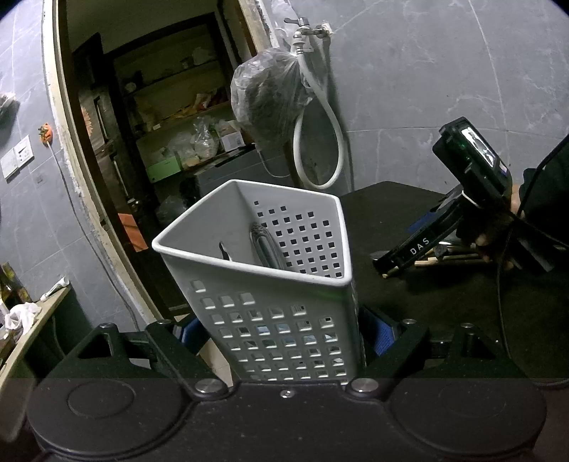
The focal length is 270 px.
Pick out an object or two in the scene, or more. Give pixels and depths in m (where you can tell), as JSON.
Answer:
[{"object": "plastic bag", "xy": [270, 102], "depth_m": 0.611}, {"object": "white hose", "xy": [341, 149], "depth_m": 0.774}, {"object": "dark utensil", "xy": [265, 249]}, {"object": "white perforated utensil basket", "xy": [270, 284]}]

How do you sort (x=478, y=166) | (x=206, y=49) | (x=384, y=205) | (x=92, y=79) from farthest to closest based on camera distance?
(x=206, y=49) → (x=92, y=79) → (x=384, y=205) → (x=478, y=166)

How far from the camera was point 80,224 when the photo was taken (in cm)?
67.6

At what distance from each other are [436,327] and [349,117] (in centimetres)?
67.0

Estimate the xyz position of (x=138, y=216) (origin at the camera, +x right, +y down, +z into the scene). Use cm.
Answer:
(-90.3, -17.7, 142.7)

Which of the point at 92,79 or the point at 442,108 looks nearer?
the point at 442,108

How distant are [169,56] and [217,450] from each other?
227.6cm

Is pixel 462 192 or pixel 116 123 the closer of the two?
pixel 462 192

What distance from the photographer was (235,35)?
1.386 meters

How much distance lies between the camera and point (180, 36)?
145.0 cm

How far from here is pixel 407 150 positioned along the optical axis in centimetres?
54.6

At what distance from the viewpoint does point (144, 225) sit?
145.6cm

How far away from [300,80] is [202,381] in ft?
2.435

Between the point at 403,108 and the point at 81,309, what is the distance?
1.177 meters

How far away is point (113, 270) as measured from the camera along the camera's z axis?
761 millimetres

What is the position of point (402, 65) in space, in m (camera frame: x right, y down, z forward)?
(0.235, -0.371, 0.417)

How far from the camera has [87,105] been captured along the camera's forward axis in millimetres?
1102

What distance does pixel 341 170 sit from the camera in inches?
32.08
